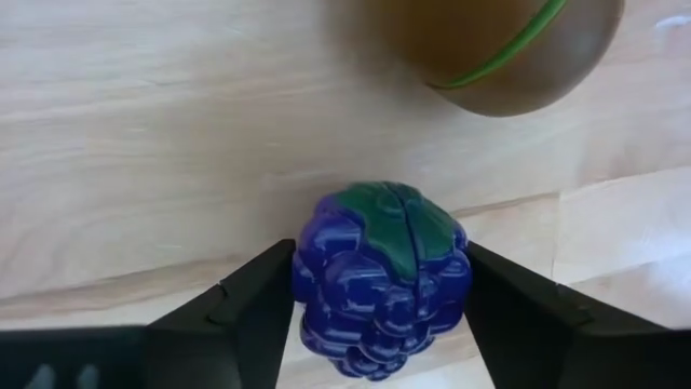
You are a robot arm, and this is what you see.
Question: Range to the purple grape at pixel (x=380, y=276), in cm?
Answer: The camera is 8.0 cm from the purple grape at pixel (x=380, y=276).

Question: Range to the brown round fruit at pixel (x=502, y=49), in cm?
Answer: The camera is 7.2 cm from the brown round fruit at pixel (x=502, y=49).

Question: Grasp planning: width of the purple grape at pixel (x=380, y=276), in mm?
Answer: Somewhere near 45 mm.

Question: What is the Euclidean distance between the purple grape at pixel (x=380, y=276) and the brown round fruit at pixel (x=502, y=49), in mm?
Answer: About 55 mm apart.

